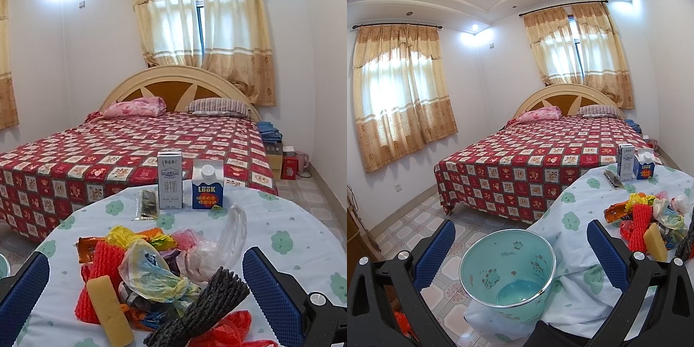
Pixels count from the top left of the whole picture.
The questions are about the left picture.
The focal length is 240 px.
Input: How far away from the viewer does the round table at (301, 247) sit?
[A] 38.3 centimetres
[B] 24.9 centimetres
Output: A
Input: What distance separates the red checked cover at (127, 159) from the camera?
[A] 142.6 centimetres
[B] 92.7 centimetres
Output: B
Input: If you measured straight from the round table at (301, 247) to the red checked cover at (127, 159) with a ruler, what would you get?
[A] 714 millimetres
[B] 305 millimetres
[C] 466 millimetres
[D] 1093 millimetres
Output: A
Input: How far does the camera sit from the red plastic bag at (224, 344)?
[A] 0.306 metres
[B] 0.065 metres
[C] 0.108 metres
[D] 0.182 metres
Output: D
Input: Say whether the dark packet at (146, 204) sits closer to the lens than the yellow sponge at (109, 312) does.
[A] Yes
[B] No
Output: B
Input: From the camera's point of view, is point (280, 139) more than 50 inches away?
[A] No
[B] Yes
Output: B
